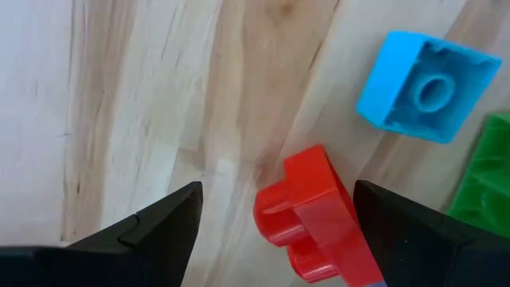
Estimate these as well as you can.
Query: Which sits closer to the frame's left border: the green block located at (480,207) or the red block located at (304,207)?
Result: the red block
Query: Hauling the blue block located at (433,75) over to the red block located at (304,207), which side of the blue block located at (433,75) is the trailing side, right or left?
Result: right
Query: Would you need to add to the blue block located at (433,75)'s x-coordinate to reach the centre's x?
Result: no
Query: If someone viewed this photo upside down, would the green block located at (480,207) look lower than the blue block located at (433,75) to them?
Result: no
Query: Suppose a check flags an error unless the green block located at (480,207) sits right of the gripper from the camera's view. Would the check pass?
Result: yes
